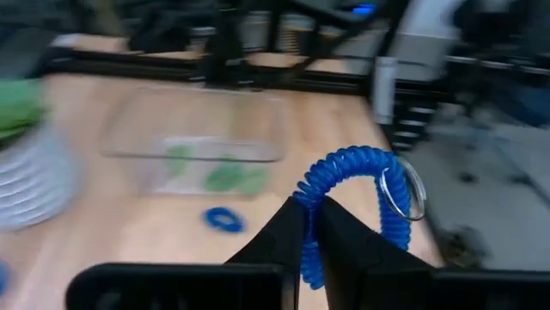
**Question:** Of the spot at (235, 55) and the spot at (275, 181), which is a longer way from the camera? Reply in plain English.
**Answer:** The spot at (235, 55) is farther.

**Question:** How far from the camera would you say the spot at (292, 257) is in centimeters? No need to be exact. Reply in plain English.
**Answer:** Somewhere near 6 cm.

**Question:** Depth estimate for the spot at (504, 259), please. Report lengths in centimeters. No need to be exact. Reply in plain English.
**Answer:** Approximately 150 cm.

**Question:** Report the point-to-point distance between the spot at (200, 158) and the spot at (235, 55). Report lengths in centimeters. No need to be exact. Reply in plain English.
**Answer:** roughly 26 cm

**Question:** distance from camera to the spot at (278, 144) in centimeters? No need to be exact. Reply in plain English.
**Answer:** 55 cm from the camera.

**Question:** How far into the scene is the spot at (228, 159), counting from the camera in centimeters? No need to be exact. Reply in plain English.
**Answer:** The spot at (228, 159) sits about 50 cm away.

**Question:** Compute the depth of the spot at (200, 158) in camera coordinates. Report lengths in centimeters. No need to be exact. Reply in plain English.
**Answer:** 49 cm, roughly.

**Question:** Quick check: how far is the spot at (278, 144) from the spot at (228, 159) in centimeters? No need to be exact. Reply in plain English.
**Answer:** That's roughly 11 cm.

